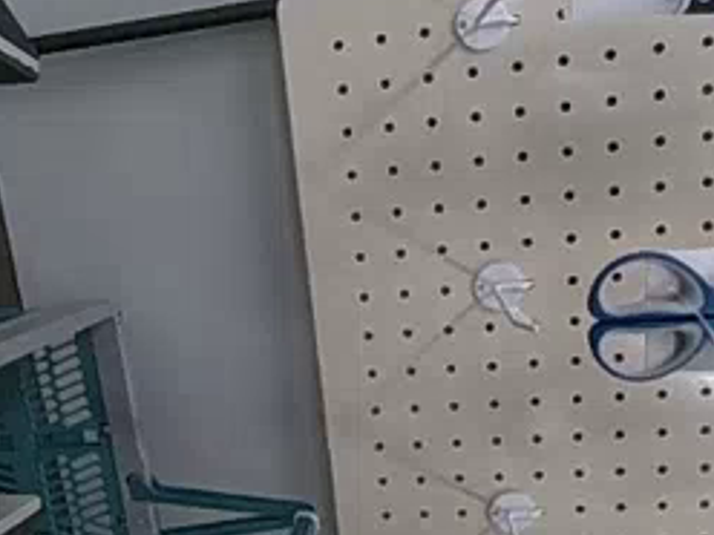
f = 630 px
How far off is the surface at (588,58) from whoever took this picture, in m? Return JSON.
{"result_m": 0.414}
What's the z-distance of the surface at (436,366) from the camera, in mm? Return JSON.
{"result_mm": 456}
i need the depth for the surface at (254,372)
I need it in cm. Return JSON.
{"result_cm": 50.9}
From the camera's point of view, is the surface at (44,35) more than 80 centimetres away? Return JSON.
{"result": false}
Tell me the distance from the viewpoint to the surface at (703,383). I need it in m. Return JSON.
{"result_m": 0.440}
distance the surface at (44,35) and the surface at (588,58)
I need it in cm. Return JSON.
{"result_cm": 38.0}
